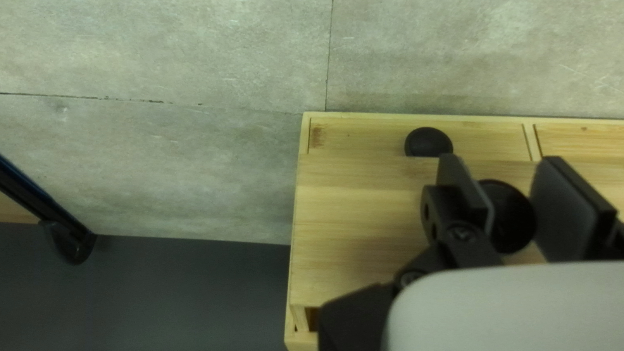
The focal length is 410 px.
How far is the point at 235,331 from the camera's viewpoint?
22.25 inches

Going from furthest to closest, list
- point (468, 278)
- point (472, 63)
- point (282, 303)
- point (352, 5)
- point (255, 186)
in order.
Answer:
1. point (282, 303)
2. point (255, 186)
3. point (472, 63)
4. point (352, 5)
5. point (468, 278)

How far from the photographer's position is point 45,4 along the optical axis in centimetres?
24.9

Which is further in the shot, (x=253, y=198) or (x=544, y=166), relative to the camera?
(x=253, y=198)

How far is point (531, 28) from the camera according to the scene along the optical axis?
0.238 metres

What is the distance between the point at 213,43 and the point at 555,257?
0.735 feet

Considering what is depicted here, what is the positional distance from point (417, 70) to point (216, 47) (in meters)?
0.132

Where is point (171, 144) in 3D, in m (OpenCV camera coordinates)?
(-0.125, -0.028, 0.376)

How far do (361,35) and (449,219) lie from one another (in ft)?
0.529

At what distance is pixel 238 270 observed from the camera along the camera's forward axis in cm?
59.6

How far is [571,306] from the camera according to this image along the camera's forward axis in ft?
0.235

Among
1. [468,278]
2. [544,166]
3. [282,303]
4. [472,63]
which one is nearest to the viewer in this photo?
[468,278]

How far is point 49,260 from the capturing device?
59.9cm

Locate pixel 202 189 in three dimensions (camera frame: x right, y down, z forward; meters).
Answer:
(-0.118, 0.015, 0.454)

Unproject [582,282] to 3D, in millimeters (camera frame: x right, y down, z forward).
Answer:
(51, 20, 76)

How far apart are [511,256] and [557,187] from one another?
0.040 m

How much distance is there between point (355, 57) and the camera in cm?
26.8

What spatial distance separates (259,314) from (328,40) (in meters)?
0.428

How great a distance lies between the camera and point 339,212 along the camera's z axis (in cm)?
18.7

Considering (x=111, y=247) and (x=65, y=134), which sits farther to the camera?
(x=111, y=247)

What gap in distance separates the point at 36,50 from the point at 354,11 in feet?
0.696

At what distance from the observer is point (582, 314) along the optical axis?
70 mm

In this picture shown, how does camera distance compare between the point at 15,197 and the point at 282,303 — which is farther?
the point at 282,303
